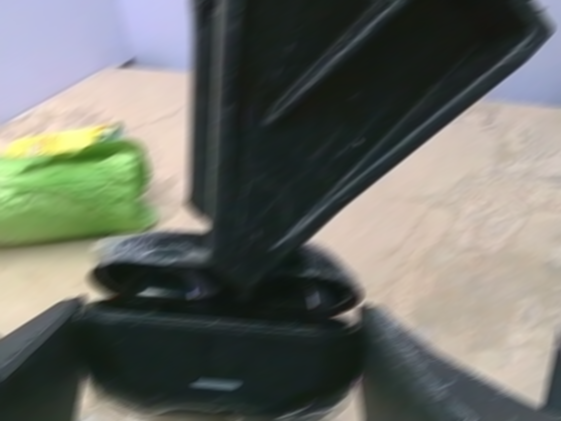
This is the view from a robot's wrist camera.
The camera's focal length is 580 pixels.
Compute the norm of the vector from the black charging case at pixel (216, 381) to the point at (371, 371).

3.5 cm

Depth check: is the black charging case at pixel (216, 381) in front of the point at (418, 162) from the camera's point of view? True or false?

true

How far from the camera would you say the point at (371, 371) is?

13.1 cm

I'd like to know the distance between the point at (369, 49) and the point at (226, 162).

3.6 cm

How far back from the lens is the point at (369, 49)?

11.5 cm

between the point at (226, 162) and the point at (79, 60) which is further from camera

the point at (79, 60)

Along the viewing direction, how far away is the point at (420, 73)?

11.9 cm

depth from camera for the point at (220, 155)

11.7 cm

